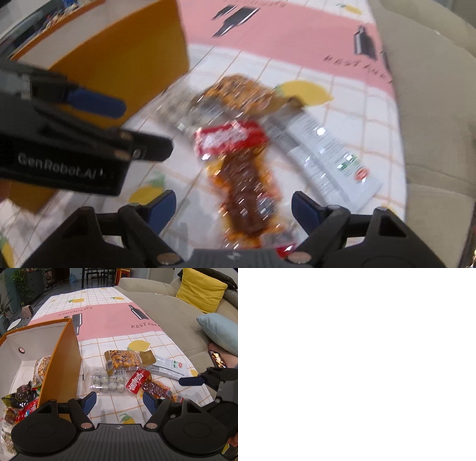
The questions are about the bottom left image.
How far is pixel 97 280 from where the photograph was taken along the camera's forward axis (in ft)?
9.075

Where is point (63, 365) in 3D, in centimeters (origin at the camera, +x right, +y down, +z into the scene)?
(-8.3, -0.2, 15.1)

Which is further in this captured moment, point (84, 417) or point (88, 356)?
point (88, 356)

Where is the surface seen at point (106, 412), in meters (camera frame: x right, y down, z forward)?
(-0.025, 0.084, 0.194)

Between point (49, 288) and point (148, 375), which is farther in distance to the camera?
point (49, 288)

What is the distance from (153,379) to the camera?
0.801ft

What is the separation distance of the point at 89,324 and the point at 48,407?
1.161ft

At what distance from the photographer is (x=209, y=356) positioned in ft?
1.062

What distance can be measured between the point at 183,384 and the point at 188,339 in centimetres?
27.5

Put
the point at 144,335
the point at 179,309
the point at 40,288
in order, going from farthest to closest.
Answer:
1. the point at 40,288
2. the point at 179,309
3. the point at 144,335

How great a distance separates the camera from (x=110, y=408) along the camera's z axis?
19.9 cm

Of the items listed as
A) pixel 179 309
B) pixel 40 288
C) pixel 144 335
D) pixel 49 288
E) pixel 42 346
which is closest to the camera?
pixel 42 346

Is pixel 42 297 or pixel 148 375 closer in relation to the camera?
pixel 148 375

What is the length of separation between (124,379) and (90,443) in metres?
0.182

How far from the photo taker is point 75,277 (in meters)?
3.091

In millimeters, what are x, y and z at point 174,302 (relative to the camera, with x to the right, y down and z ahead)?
(403, -472, 638)

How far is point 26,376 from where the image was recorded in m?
0.219

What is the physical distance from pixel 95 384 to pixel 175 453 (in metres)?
0.198

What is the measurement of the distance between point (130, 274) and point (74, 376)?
286.4 cm

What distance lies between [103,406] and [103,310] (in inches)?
16.53

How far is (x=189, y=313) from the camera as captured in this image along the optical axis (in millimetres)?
540

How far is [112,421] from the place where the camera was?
0.184m

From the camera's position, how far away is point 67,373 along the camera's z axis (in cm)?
16.5
